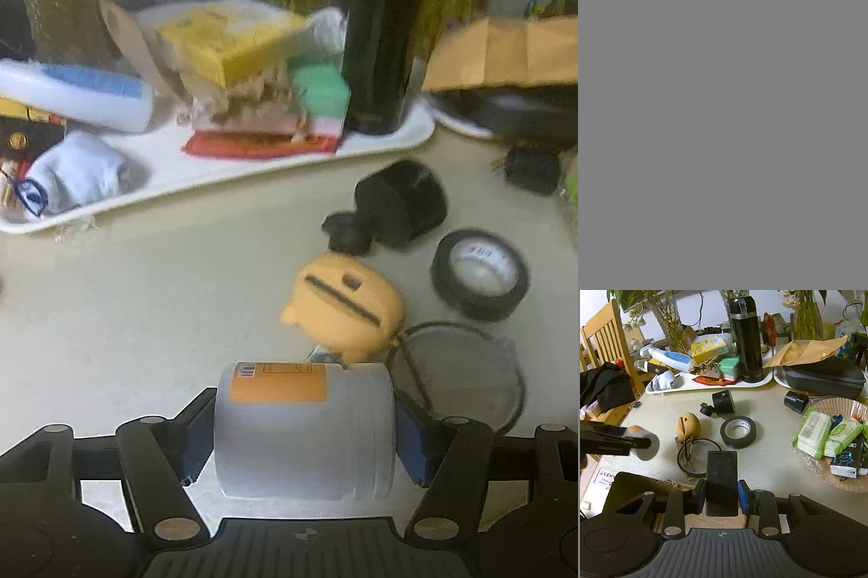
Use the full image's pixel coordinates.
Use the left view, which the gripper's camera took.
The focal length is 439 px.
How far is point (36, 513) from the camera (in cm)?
5.8
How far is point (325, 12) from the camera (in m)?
0.356
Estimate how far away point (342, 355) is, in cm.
24.7
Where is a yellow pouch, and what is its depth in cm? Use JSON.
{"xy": [347, 298], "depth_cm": 24.6}
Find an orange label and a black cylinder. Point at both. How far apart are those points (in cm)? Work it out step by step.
Orange label: at (278, 384), depth ≈ 14.1 cm
Black cylinder: at (400, 204), depth ≈ 27.6 cm
Offset in the image plane ≈ 11.4 cm
Depth offset = 27.6 - 14.1 = 13.5 cm
Distance = sqrt(offset in the image plane^2 + depth offset^2) = sqrt(11.4^2 + 13.5^2) = 17.7 cm
